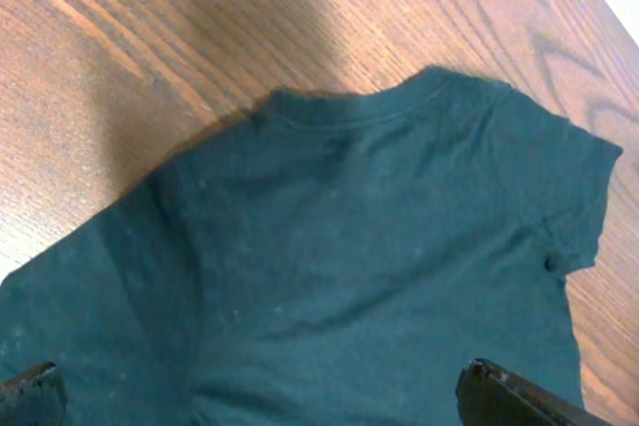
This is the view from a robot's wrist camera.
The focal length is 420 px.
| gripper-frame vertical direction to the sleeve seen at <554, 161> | down |
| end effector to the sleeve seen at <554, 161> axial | 32.4 centimeters |
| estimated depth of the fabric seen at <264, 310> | 29.1 centimeters |
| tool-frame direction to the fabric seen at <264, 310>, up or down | down |
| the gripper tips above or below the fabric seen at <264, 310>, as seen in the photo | below |
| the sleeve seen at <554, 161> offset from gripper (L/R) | 28.2 centimeters to the right |
